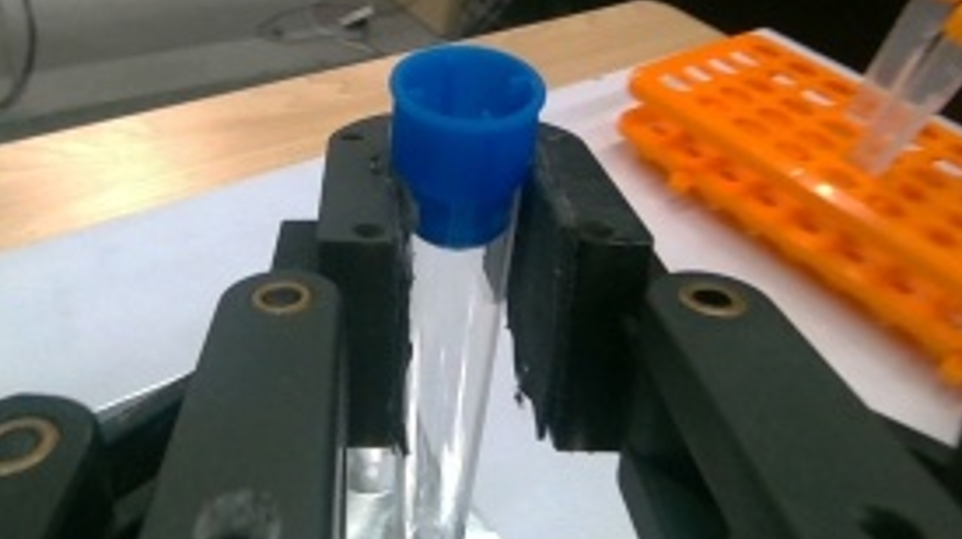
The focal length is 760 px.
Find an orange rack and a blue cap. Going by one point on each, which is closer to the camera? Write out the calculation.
Orange rack: pixel (739, 124), depth ≈ 37.2 cm
Blue cap: pixel (467, 89), depth ≈ 10.2 cm
Depths: 10.2 < 37.2
Closer: blue cap
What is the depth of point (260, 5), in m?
2.038
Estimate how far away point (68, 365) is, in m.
0.267
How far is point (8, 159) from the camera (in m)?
0.384
